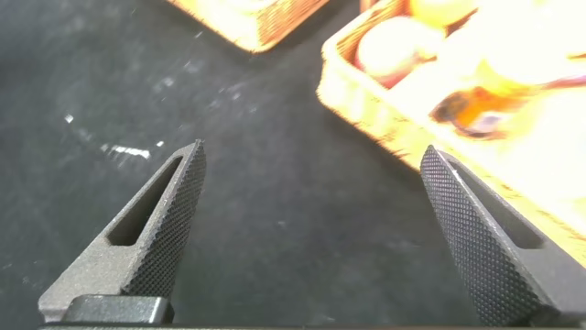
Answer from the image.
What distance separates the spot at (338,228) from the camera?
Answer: ~295 mm
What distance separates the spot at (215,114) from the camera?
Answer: ~357 mm
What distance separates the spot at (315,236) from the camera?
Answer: ~291 mm
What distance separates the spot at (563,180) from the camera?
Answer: ~309 mm
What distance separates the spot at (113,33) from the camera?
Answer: ~419 mm
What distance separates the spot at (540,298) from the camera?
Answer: ~66 mm
